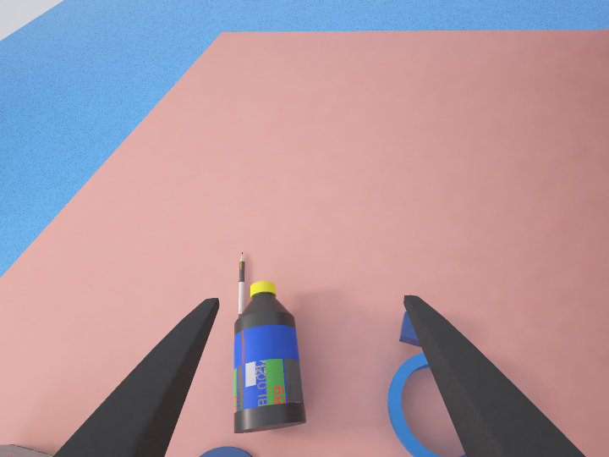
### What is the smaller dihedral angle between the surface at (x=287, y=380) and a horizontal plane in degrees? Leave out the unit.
46

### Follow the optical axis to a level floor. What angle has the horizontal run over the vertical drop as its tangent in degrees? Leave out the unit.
35

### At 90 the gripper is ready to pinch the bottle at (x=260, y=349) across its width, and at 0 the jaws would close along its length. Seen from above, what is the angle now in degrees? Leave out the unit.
83

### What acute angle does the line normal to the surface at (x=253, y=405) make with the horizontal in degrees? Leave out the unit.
79

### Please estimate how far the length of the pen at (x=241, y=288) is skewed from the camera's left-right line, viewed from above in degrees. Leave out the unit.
84

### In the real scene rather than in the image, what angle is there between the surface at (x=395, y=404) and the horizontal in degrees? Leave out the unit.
0

